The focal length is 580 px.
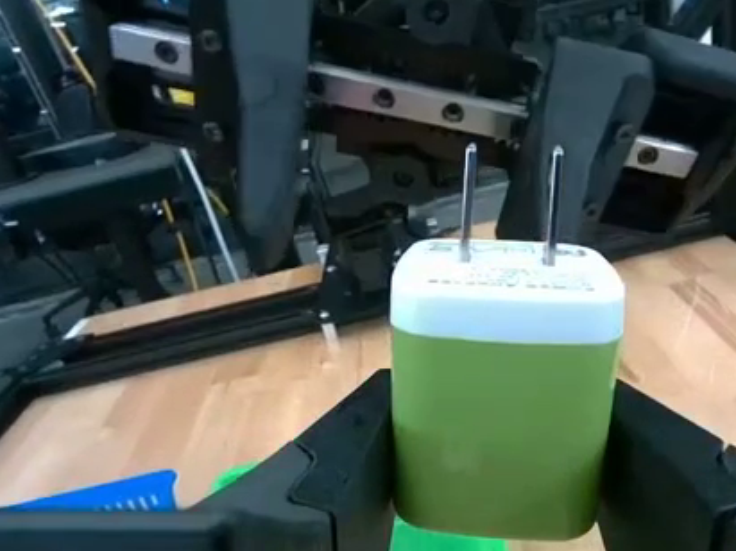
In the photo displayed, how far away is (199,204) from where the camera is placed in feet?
2.912

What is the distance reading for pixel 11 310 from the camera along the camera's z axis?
12.344 feet

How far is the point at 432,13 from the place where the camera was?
0.161 m

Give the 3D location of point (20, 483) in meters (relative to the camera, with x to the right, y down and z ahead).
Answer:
(-0.274, 0.167, 0.491)

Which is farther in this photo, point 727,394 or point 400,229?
point 400,229

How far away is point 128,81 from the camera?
0.169m

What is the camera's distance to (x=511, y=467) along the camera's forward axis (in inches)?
3.07

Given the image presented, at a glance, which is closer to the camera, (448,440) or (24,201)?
(448,440)

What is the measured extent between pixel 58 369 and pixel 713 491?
0.675 metres

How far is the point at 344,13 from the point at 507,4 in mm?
46

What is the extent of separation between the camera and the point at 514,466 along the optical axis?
7.8 cm

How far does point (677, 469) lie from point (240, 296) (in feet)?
2.202

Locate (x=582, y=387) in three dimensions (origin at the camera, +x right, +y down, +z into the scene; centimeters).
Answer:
(2.8, 1.5, 7.3)

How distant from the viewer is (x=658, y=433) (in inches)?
2.81

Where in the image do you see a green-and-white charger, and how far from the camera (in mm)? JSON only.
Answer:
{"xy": [504, 389], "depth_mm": 75}

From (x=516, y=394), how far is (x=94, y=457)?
505mm

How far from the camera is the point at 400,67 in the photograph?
0.548 ft
